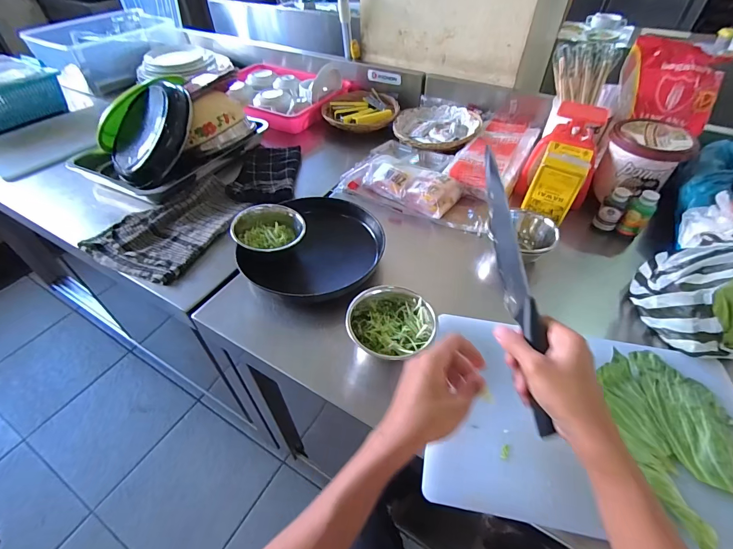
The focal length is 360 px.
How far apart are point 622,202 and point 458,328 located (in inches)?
14.98

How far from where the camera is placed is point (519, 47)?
2.563 ft

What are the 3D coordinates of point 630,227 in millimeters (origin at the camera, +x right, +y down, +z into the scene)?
(446, -80, 603)

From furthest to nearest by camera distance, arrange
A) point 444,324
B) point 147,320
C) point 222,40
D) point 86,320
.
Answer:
1. point 86,320
2. point 147,320
3. point 222,40
4. point 444,324

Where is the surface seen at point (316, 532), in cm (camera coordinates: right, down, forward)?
(-3.9, 20.1, 27.9)

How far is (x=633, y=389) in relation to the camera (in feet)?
1.360

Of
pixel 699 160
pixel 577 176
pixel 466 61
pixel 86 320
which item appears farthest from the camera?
pixel 86 320

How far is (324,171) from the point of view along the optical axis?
2.584 ft

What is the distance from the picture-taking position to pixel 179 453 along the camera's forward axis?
1186 millimetres

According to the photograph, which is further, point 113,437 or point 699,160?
point 113,437

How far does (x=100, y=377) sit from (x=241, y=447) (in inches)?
27.32

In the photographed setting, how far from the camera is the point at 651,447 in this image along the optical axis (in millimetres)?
367

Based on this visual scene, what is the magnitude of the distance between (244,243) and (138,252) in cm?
18.4

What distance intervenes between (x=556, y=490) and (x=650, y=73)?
0.744 m

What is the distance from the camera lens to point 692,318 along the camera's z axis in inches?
16.63

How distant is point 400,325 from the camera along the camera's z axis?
1.509ft

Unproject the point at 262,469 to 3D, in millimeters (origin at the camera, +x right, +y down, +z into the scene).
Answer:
(-325, 611, 1118)

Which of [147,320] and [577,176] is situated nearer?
[577,176]

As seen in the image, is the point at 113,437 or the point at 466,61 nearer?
the point at 466,61

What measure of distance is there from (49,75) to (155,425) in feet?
3.655

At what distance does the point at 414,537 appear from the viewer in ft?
3.254

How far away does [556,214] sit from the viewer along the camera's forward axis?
1.971ft

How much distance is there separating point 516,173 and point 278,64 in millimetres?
871
